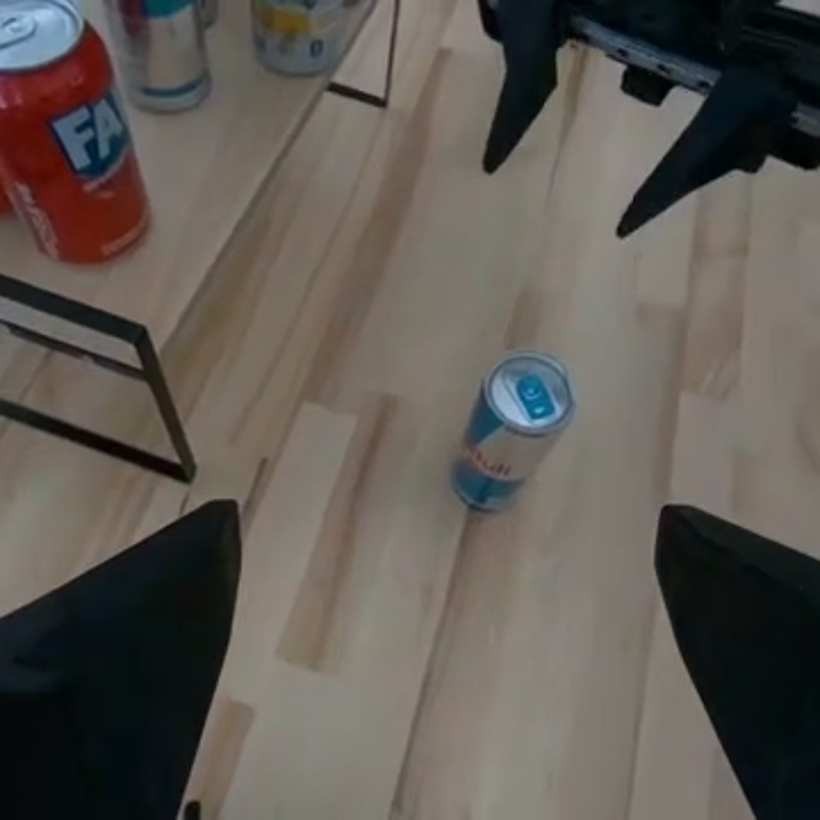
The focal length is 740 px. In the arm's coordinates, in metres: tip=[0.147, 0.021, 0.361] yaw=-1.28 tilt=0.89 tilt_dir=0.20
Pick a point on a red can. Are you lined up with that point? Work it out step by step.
Red can: pixel (23, 44)
Going straight down, the gripper lands at: (351, 773)
Offset right in the image ≈ -0.154 m
Offset up in the image ≈ 0.238 m
Image right, in the arm's axes = (cos(yaw), sin(yaw)) = (cos(-1.28), sin(-1.28)) = (0.287, -0.958)
Image up, in the arm's axes = (-sin(yaw), cos(yaw)) = (0.958, 0.287)
Move = offset right · image right + offset up · image up = -0.154 · (0.287, -0.958) + 0.238 · (0.958, 0.287) = (0.184, 0.216) m
New position = tip + move = (0.147, 0.021) + (0.184, 0.216) = (0.331, 0.237) m
Distance to move = √(0.184² + 0.216²) = 0.284 m
Lined up (within 0.02 m)? 0.284 ≥ 0.02, so no
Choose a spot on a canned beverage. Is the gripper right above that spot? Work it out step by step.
Canned beverage: pixel (313, 48)
Going straight down, the gripper lands at: (351, 773)
Offset right in the image ≈ -0.049 m
Offset up in the image ≈ 0.392 m
Image right, in the arm's axes = (cos(yaw), sin(yaw)) = (cos(-1.28), sin(-1.28)) = (0.287, -0.958)
Image up, in the arm's axes = (-sin(yaw), cos(yaw)) = (0.958, 0.287)
Move = offset right · image right + offset up · image up = -0.049 · (0.287, -0.958) + 0.392 · (0.958, 0.287) = (0.361, 0.159) m
New position = tip + move = (0.147, 0.021) + (0.361, 0.159) = (0.508, 0.180) m
Distance to move = √(0.361² + 0.159²) = 0.394 m
Lined up (within 0.02 m)? 0.394 ≥ 0.02, so no
